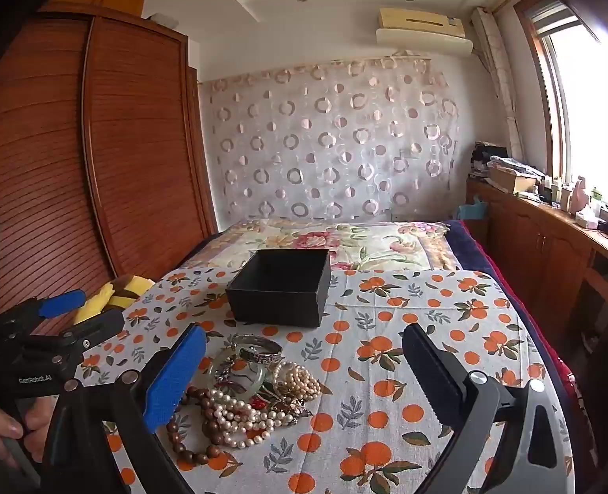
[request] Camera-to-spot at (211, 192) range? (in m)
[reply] The depth is 2.356 metres.
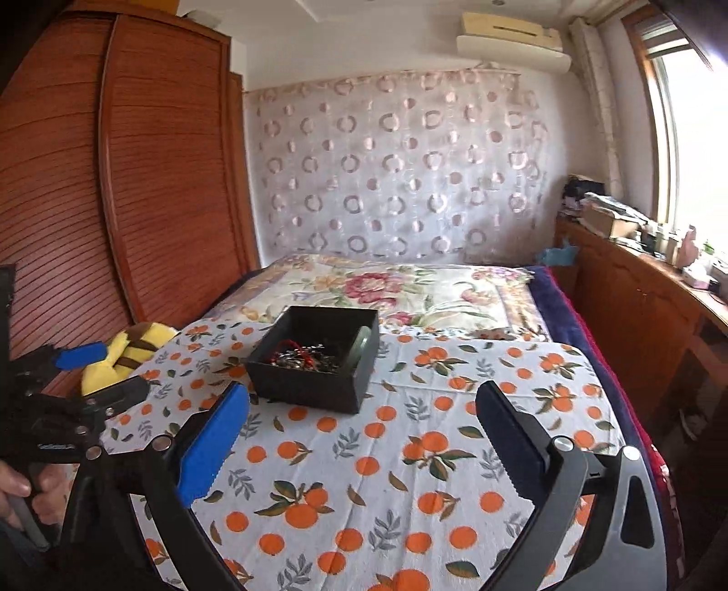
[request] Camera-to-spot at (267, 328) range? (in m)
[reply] The depth is 0.449 metres.
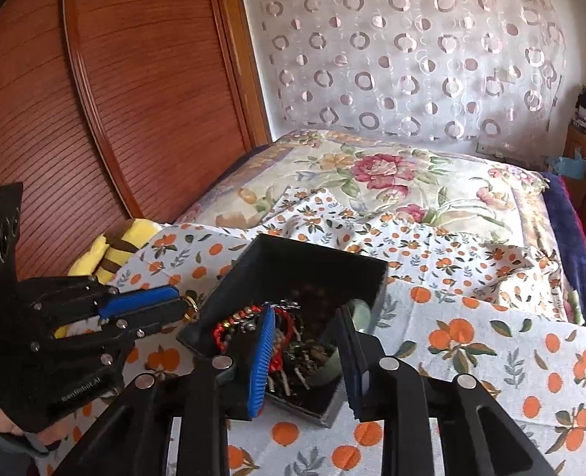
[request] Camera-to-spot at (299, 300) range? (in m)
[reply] The depth is 0.240 metres.
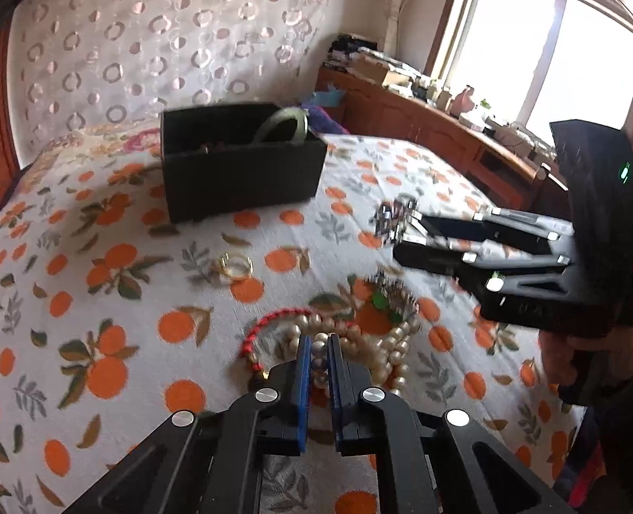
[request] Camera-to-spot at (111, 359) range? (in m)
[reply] The depth is 0.109 metres.
